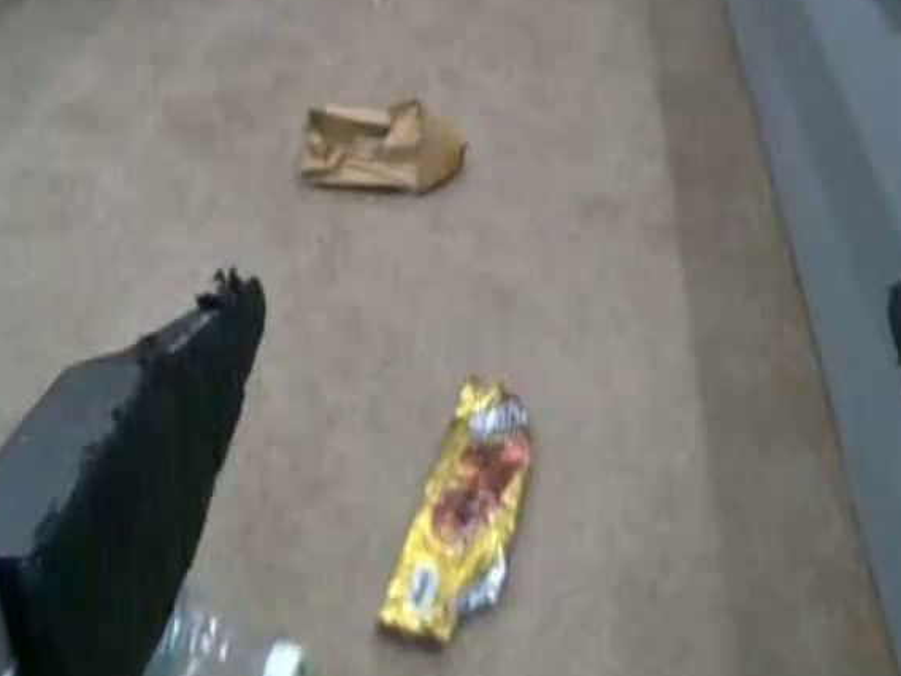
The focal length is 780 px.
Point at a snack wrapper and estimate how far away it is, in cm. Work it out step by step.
Pixel: (462, 514)
Endpoints: (422, 500), (515, 533)
Apparent span = sqrt((515 - 422)**2 + (533 - 500)**2) = 99 px
True span ~ 7.3 cm
Depth = focal length * true span / apparent span = 780 * 7.3 / 99 = 57.5 cm
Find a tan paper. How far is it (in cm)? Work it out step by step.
Pixel: (379, 149)
Endpoints: (302, 141), (467, 149)
Apparent span = sqrt((467 - 302)**2 + (149 - 141)**2) = 165 px
True span ~ 18.3 cm
Depth = focal length * true span / apparent span = 780 * 18.3 / 165 = 86.5 cm
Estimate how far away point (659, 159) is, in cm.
93.7
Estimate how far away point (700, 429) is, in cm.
66.3
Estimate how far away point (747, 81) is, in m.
0.992
